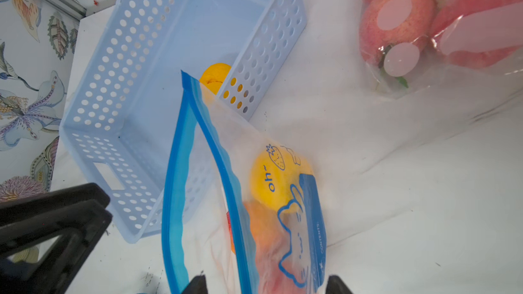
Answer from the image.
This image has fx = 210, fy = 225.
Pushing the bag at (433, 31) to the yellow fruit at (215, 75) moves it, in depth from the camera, farther
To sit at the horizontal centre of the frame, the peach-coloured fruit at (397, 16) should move left.
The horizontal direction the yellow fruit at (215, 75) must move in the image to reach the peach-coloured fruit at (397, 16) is right.
